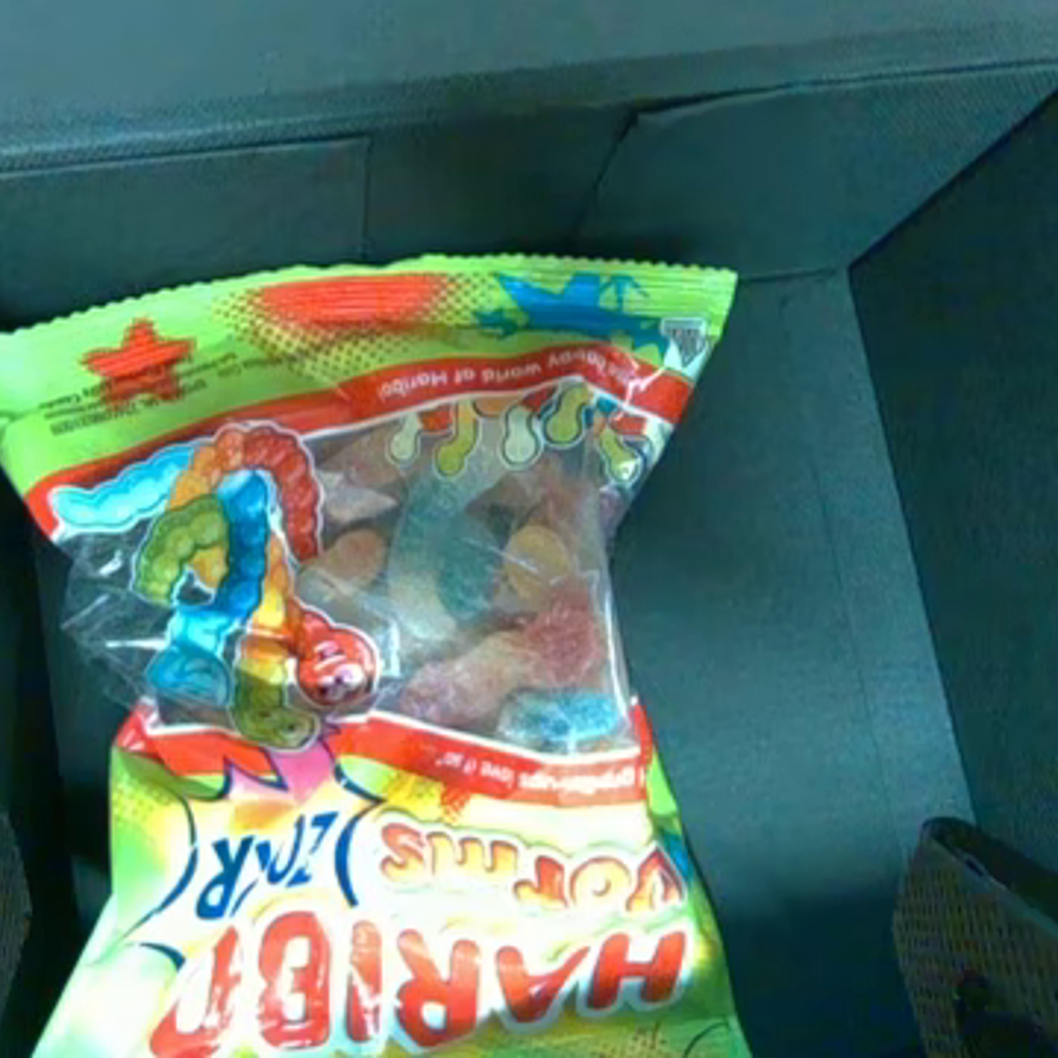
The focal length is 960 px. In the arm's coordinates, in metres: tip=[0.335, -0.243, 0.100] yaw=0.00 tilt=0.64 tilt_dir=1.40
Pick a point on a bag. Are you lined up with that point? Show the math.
Bag: at (462, 941)
Spot straight below the gripper: (397, 792)
Gap right in the image ≈ 0.011 m
Gap up in the image ≈ -0.025 m
Image right, in the arm's axes = (cos(yaw), sin(yaw)) = (cos(0.00), sin(0.00)) = (1.000, 0.000)
Image up, in the arm's axes = (-sin(yaw), cos(yaw)) = (0.000, 1.000)
Move = gap right × image right + gap up × image up = 0.011 × (1.000, 0.000) + (-0.025) × (0.000, 1.000) = (0.011, -0.025) m
Goal = tip + move = (0.335, -0.243) + (0.011, -0.025) = (0.346, -0.268) m
Distance to move = √(0.011² + (-0.025)²) = 0.027 m
Lined up (within 0.02 m)? 0.027 ≥ 0.02, so no
